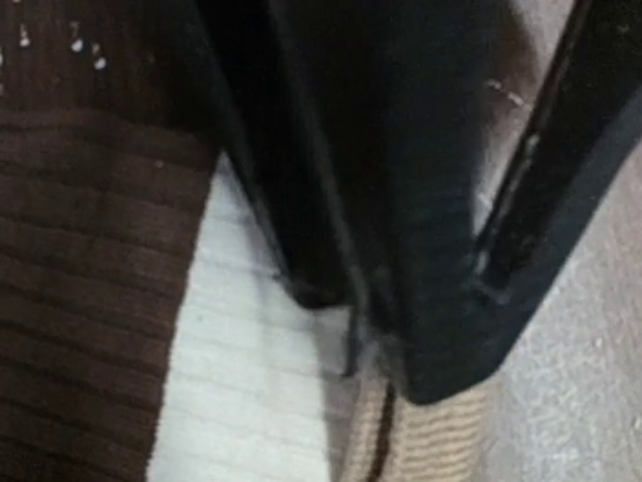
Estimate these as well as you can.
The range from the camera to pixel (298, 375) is 99 millimetres.
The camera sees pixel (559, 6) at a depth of 104 millimetres.
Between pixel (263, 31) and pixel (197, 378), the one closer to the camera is pixel (263, 31).
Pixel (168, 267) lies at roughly 100 millimetres from the camera.
